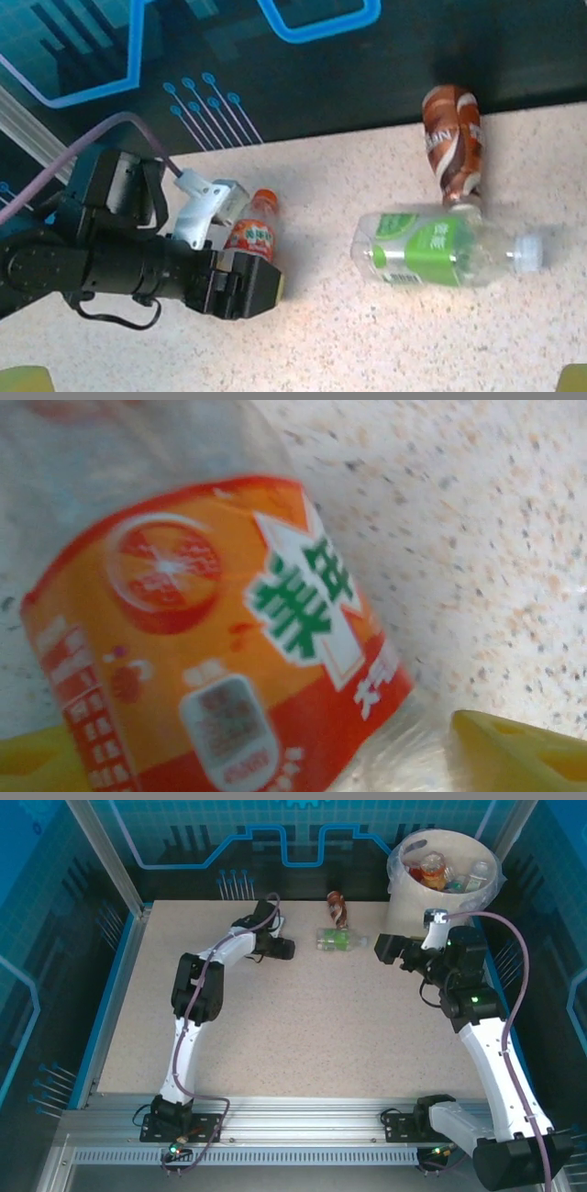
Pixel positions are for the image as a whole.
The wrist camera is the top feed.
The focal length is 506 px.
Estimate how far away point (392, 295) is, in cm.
48.4
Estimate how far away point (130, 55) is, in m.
0.689
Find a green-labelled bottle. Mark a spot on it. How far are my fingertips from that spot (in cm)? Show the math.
Where the fingertips would meet: pixel (303, 391), depth ≈ 9.3 cm
Green-labelled bottle: pixel (436, 248), depth ≈ 43.0 cm
Forward = object depth − fingertip depth = 43.0 − 9.3 = 33.7 cm
Right of the fingertips ≈ 11.8 cm
Down from the fingertips ≈ 0.3 cm
Straight-line distance = √(forward² + right² + down²) = √(33.7² + 11.8² + 0.3²) = 35.7 cm
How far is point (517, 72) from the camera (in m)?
0.534
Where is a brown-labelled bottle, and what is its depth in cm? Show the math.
Pixel: (452, 141)
Edges: (427, 146), (481, 142)
Size in the image = √((481 − 427)² + (146 − 142)²) = 54 px
True size ≈ 5.3 cm
Distance from the camera = focal length × true size ÷ size in the image = 506 × 5.3 ÷ 54 = 49.7 cm
